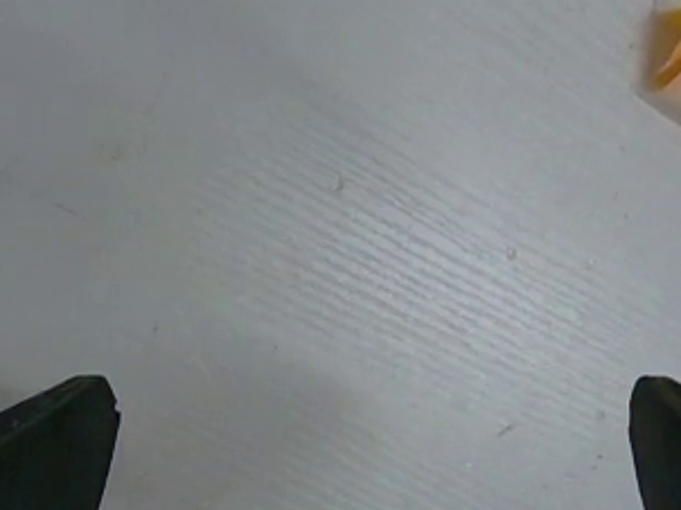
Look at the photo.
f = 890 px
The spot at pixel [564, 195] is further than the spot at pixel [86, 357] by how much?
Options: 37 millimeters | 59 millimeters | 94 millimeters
37 millimeters
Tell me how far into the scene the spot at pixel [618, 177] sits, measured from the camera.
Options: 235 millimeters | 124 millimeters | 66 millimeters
235 millimeters
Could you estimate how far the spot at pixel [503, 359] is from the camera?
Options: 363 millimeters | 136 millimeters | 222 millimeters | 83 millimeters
222 millimeters
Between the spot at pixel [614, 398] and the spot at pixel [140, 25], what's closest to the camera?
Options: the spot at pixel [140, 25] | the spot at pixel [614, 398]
the spot at pixel [140, 25]
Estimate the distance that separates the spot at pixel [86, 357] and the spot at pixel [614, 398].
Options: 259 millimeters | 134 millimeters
134 millimeters
